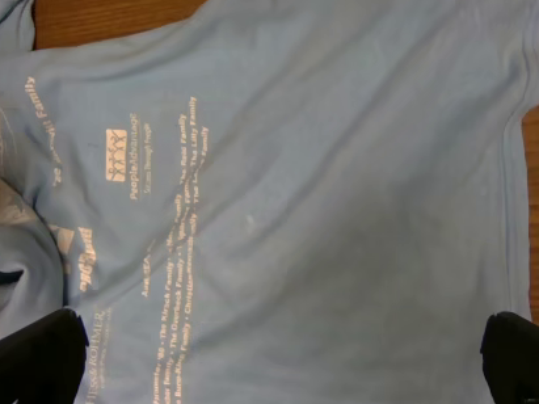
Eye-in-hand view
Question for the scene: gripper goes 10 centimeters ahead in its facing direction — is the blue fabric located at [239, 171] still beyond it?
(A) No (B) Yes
(B)
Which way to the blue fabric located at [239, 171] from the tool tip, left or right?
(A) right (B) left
(B)
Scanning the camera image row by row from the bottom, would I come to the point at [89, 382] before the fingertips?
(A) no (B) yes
(B)
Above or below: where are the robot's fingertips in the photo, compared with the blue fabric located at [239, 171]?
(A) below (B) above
(A)
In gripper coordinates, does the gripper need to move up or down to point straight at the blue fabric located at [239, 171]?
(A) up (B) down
(B)
